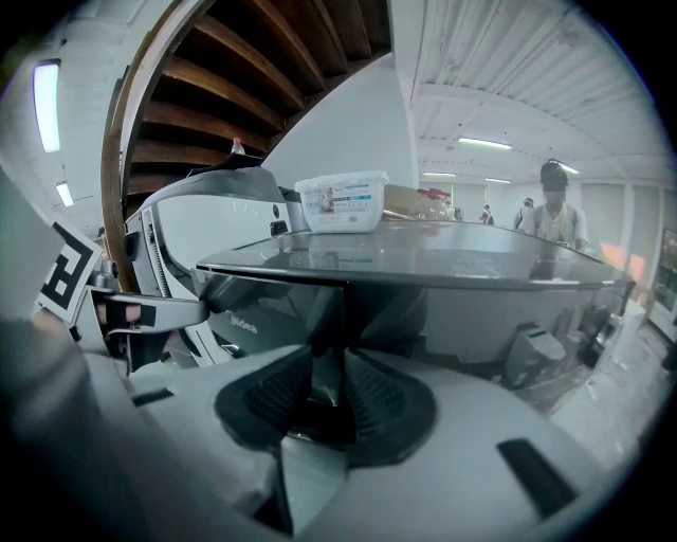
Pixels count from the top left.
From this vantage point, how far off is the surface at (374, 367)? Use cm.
about 7.2 centimetres
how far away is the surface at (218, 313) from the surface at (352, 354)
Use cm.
about 14.1 centimetres
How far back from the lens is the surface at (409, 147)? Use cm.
about 113.0 centimetres
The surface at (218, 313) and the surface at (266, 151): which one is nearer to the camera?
the surface at (218, 313)
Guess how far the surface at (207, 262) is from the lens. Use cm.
about 14.5 centimetres
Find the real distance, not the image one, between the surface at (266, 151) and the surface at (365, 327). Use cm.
about 183.2 centimetres
